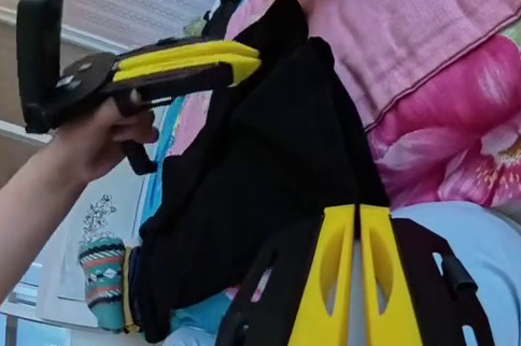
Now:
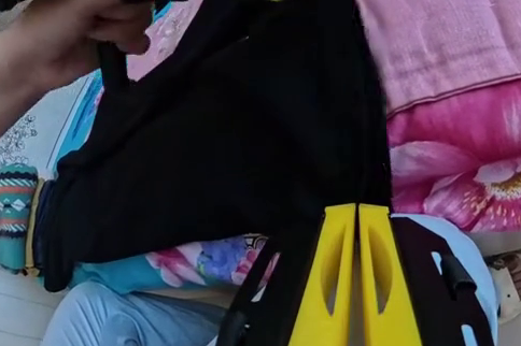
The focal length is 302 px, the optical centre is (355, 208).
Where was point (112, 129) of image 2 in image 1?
[177, 191]
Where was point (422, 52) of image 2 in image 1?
[392, 50]
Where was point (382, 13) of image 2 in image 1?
[355, 26]
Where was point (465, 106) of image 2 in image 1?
[442, 86]
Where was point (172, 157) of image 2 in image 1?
[227, 203]
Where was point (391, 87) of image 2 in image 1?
[374, 91]
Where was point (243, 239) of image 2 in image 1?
hidden
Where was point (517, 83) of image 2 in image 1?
[483, 46]
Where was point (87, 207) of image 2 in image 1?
[170, 262]
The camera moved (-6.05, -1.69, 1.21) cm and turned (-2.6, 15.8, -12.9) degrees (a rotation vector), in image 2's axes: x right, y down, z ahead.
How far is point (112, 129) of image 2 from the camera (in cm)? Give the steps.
In image 1: (177, 191)
Lens distortion: too large to triangulate
Depth ~ 51.9 cm
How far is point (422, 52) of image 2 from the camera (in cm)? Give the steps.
In image 1: (392, 50)
Lens distortion: too large to triangulate
Depth ~ 23.6 cm
